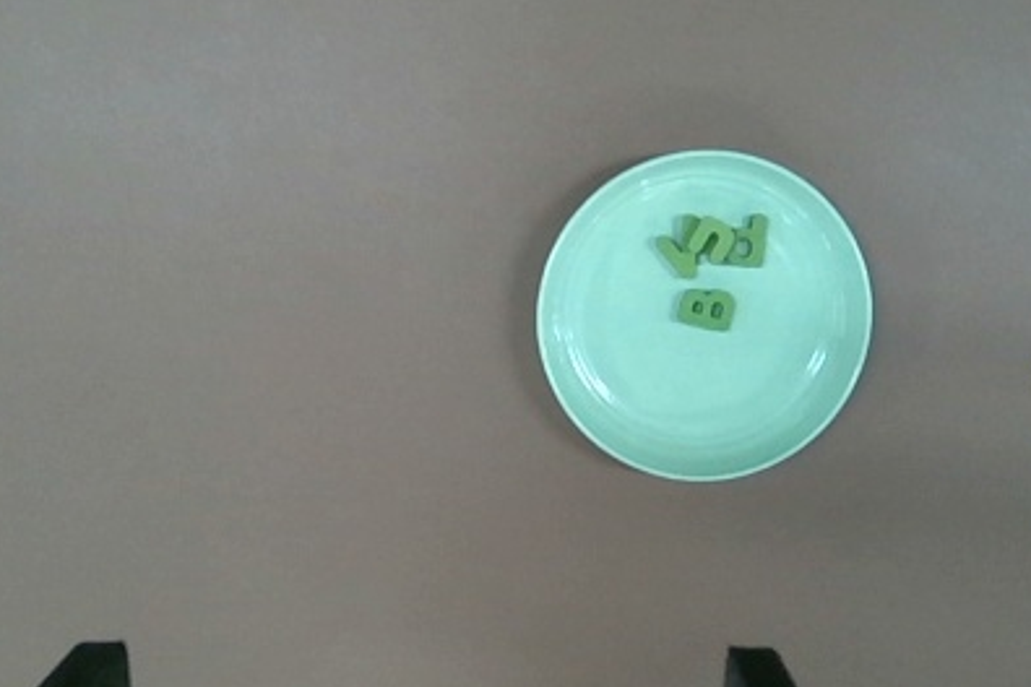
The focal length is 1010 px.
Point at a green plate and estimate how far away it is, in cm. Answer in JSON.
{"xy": [680, 402], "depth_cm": 63.2}
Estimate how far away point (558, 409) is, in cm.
64.2
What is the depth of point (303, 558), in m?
0.660
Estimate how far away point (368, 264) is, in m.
0.634
